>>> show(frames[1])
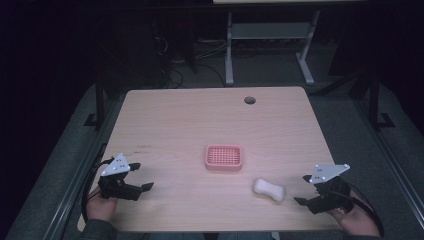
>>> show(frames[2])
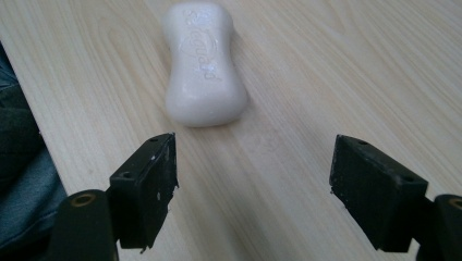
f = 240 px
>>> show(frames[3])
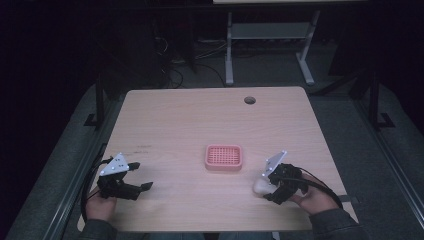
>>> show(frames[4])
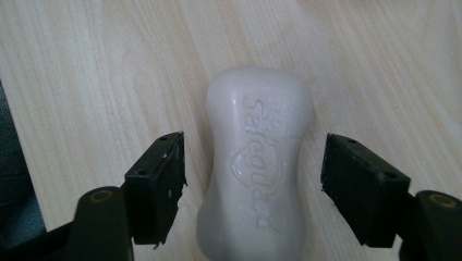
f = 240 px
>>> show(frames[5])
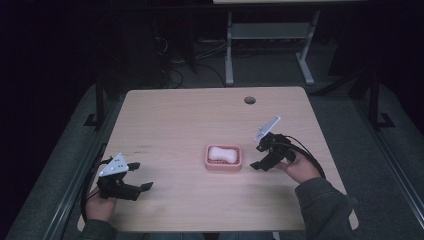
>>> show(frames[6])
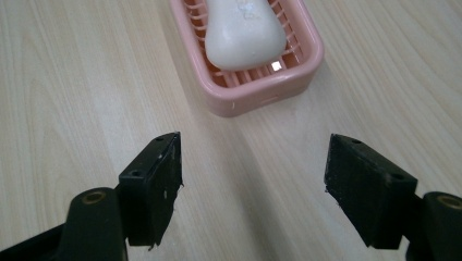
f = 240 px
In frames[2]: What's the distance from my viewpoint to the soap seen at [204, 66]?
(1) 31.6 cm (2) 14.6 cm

2

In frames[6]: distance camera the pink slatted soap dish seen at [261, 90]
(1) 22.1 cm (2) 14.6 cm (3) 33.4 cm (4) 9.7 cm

2

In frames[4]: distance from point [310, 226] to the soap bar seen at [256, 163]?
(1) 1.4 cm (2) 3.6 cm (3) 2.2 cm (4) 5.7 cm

4

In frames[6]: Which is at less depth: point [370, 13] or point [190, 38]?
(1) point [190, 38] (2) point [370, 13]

1

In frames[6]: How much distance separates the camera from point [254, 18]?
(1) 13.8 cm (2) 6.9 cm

1

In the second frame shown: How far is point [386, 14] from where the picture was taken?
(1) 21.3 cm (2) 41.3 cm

1

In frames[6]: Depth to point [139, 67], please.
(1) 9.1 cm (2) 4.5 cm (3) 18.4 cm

3

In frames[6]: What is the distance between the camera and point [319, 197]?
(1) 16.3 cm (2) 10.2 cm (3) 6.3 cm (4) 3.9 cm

1

